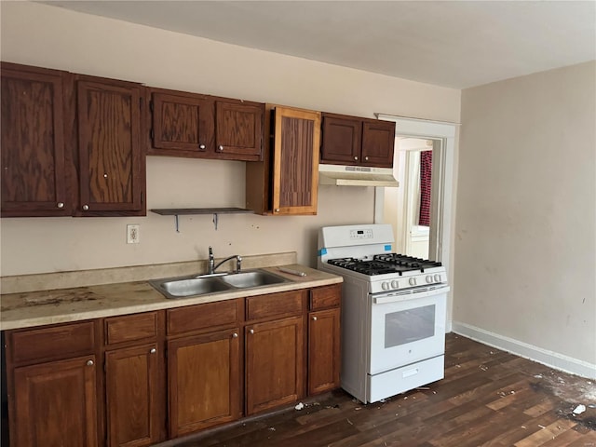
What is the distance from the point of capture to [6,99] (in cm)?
208

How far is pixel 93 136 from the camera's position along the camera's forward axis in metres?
2.31

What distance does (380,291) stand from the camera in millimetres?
2953

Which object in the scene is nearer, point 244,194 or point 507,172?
point 244,194

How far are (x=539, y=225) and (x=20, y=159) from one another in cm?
383

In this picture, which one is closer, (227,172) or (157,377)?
(157,377)

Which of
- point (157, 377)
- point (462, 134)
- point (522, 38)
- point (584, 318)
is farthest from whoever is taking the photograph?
point (462, 134)

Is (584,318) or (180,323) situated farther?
(584,318)

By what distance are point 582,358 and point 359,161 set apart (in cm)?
241

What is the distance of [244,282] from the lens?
10.1ft

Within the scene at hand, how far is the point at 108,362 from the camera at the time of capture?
2.19 m

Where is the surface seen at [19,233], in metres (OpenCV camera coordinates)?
(-1.59, 0.06, 2.43)

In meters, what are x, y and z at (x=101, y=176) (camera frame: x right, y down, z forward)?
(-1.08, -0.26, 2.35)

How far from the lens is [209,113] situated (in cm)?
267

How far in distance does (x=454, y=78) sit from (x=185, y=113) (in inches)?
102

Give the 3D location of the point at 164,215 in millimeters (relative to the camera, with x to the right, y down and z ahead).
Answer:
(-874, -52, 2781)

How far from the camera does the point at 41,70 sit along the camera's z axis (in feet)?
7.03

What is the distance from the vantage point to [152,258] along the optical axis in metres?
2.85

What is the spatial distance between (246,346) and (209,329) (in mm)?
289

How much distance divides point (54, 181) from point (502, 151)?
366cm

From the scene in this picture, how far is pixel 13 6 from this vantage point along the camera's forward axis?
235 cm

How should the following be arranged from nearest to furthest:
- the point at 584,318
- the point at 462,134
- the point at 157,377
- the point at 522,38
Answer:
the point at 157,377 < the point at 522,38 < the point at 584,318 < the point at 462,134

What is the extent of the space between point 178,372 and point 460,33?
2.70 metres
